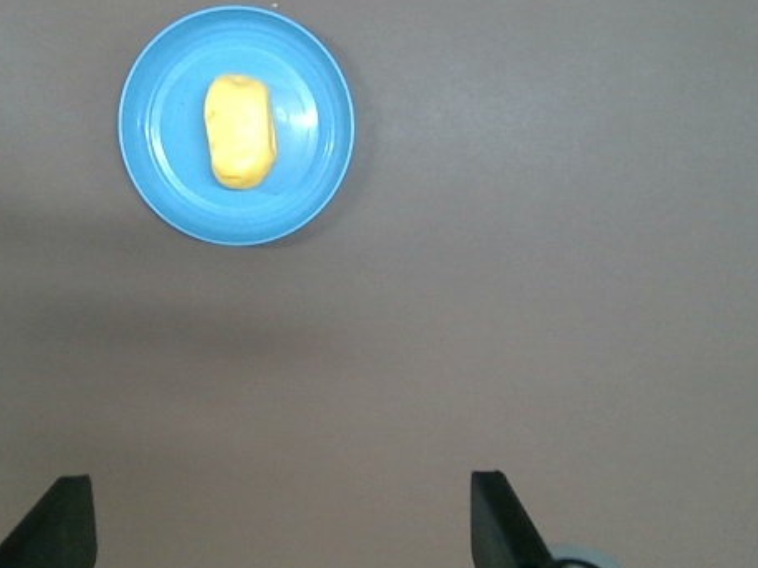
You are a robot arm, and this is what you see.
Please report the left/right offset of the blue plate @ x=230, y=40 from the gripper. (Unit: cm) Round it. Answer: Left: 6 centimetres
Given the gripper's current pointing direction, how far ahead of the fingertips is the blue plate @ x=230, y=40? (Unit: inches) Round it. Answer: About 16 inches
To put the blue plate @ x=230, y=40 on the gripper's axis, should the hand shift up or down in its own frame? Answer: Up
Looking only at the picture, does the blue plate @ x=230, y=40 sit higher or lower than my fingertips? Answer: Higher
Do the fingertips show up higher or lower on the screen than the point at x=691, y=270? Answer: Lower
